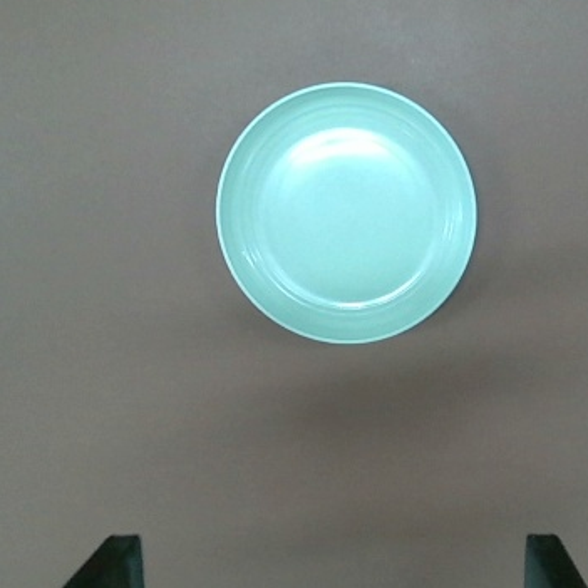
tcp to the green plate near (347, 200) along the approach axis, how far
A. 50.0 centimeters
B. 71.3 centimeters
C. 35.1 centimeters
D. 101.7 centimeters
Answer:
C.
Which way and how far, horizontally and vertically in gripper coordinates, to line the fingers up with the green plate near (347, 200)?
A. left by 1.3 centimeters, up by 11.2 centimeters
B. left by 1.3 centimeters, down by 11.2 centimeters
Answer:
A.
